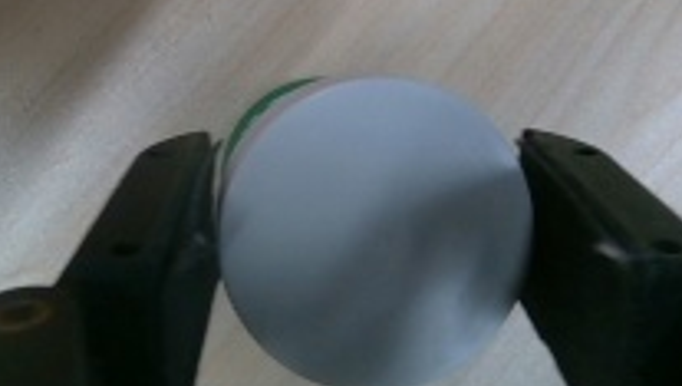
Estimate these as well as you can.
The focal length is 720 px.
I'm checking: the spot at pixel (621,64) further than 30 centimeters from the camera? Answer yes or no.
no

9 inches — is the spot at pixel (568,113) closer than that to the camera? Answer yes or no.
yes

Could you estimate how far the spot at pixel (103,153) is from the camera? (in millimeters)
approximately 134 millimeters

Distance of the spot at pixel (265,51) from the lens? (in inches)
approximately 5.4 inches

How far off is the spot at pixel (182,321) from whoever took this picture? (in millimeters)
approximately 77 millimeters

